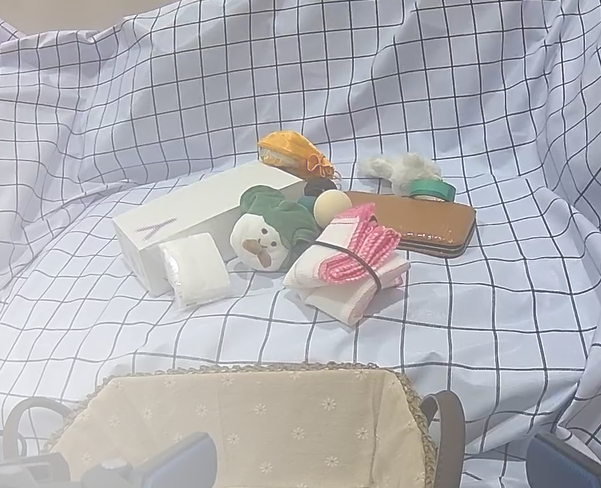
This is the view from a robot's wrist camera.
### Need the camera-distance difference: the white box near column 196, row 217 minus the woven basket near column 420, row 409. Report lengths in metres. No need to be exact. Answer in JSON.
{"value_m": 0.18}

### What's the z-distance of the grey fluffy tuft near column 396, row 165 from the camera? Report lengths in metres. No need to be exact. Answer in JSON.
{"value_m": 0.52}

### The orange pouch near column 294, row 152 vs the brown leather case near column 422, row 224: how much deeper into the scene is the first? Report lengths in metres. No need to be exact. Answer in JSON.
{"value_m": 0.07}

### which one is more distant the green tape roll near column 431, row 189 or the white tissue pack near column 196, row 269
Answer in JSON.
{"value": "green tape roll"}

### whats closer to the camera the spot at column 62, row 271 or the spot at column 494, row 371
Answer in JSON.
{"value": "spot at column 494, row 371"}

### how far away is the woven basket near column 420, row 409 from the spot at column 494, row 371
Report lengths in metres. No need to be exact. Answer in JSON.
{"value_m": 0.08}

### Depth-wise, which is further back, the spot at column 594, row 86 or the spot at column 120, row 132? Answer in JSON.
{"value": "spot at column 120, row 132"}

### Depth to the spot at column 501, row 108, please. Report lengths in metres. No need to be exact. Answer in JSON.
{"value_m": 0.55}

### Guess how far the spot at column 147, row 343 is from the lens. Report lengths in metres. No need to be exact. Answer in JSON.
{"value_m": 0.37}

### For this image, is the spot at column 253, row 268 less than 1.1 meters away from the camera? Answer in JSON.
{"value": true}

